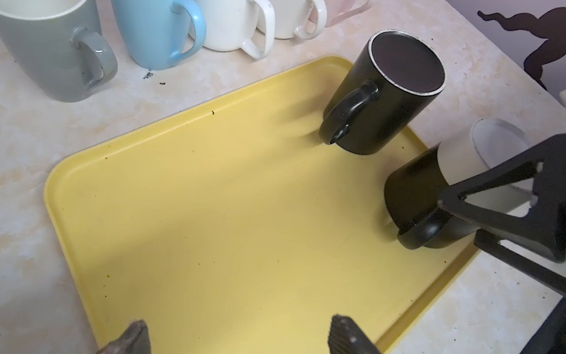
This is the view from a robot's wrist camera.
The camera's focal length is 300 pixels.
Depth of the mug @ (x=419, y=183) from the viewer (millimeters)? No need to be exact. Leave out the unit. 304
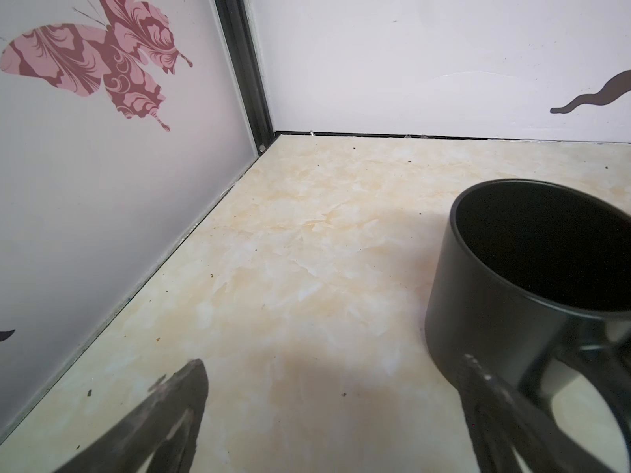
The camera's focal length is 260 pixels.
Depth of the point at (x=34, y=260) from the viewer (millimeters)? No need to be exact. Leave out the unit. 218
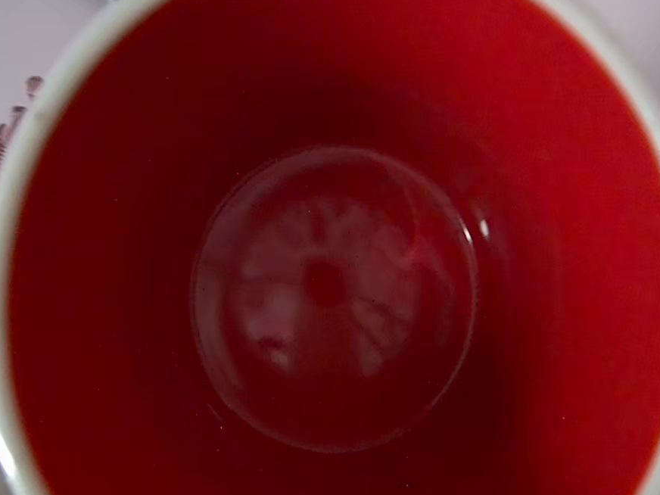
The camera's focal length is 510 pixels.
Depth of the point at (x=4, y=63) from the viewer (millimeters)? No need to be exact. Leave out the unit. 641
